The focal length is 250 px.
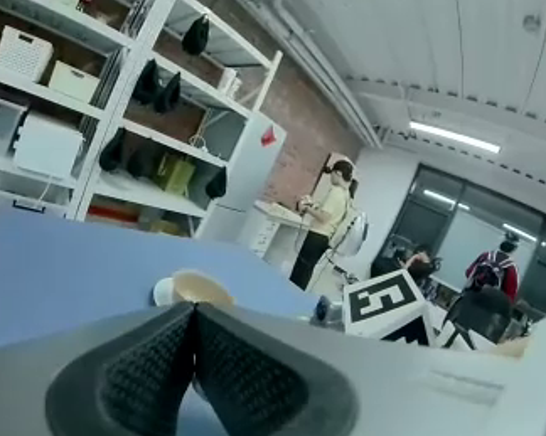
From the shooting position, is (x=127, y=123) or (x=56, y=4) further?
(x=127, y=123)

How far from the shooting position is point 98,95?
1197mm

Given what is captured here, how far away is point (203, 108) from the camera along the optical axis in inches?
82.90

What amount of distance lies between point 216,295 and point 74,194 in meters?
1.169

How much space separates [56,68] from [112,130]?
0.436 m

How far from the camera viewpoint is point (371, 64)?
2.915 metres

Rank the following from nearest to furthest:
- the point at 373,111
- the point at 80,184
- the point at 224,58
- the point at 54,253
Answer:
the point at 54,253 → the point at 80,184 → the point at 224,58 → the point at 373,111

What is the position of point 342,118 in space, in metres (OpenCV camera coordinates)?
(1.234, -1.627, 4.211)

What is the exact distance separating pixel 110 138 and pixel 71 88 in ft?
1.116

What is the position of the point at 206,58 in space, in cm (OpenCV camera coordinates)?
(-51.6, -140.9, 191.1)

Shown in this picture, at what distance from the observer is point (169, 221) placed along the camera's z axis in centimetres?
217.1

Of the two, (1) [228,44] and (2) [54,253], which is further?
(1) [228,44]

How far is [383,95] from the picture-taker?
10.547 ft

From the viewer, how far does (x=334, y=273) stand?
4539 mm

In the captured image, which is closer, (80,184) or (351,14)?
(80,184)

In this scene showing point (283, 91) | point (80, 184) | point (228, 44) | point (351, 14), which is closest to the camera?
point (80, 184)

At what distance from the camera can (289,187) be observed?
3.819 m

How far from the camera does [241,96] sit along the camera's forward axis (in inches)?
97.07

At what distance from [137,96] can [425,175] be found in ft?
16.390

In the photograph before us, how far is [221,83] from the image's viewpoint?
1555 millimetres

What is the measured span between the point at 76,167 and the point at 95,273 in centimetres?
112.5

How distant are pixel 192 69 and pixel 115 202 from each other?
1349mm

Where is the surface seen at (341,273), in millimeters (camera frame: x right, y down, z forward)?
(1194, 962, 4586)
